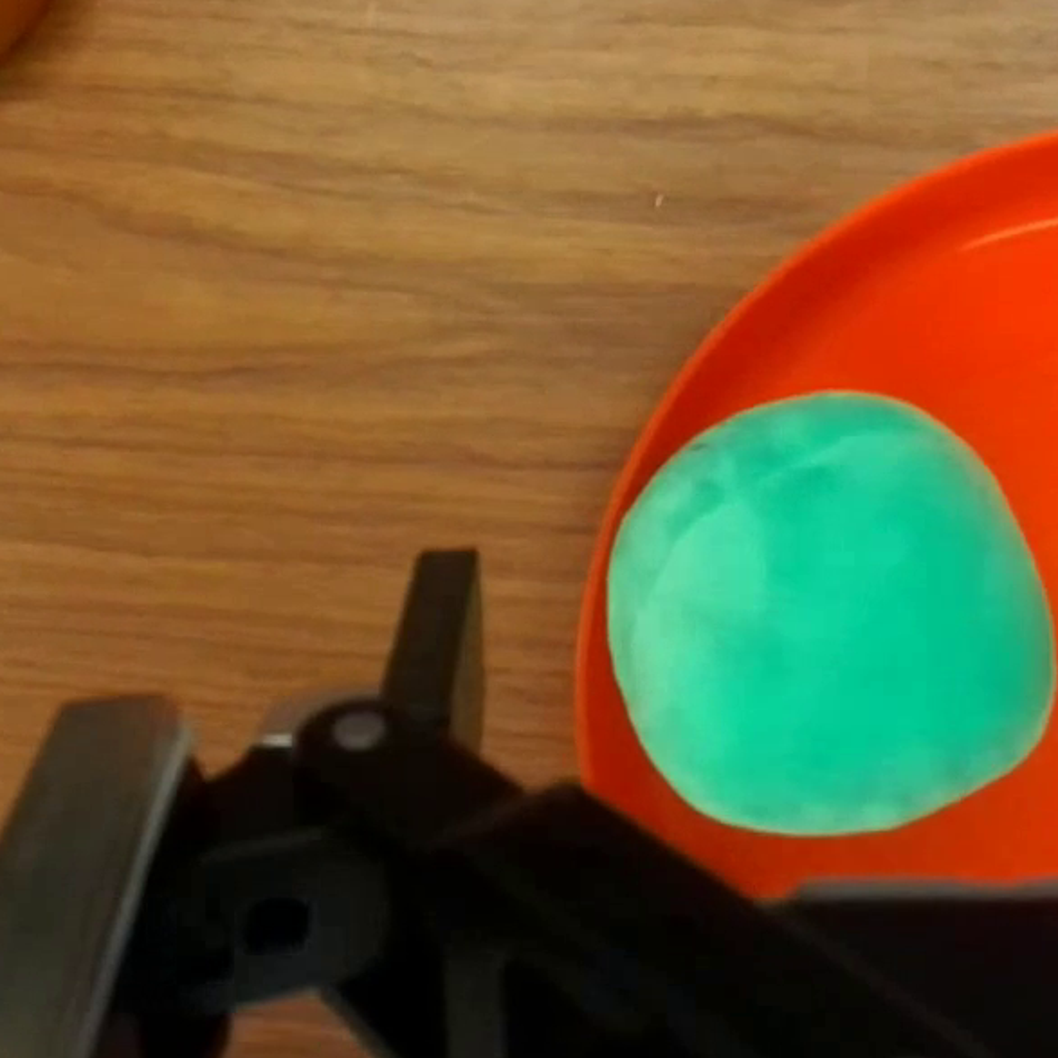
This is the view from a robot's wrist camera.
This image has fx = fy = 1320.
Query: I need the width of the toy.
Options: 7 centimeters | 4 centimeters
Result: 7 centimeters
Query: I'd like the distance from the camera to the toy.
Options: 10 centimeters | 19 centimeters
Result: 19 centimeters
